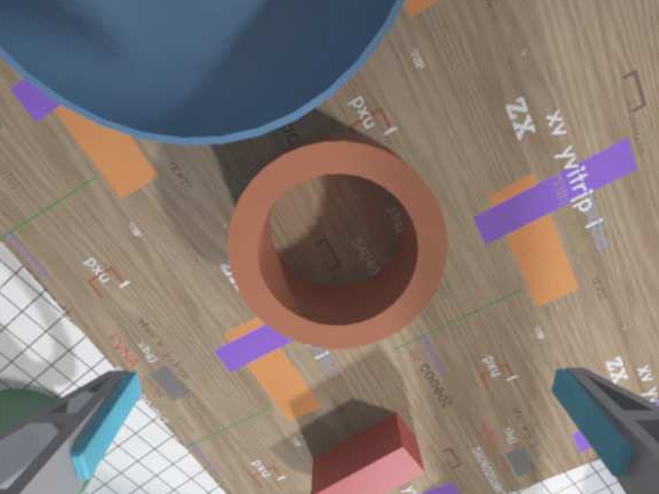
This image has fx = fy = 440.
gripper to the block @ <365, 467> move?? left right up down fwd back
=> Shift 1.9 centimeters to the right, 16.4 centimeters down and 12.9 centimeters forward.
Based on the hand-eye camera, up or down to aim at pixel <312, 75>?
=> Shift up, then it points at pixel <312, 75>.
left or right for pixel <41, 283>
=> Left.
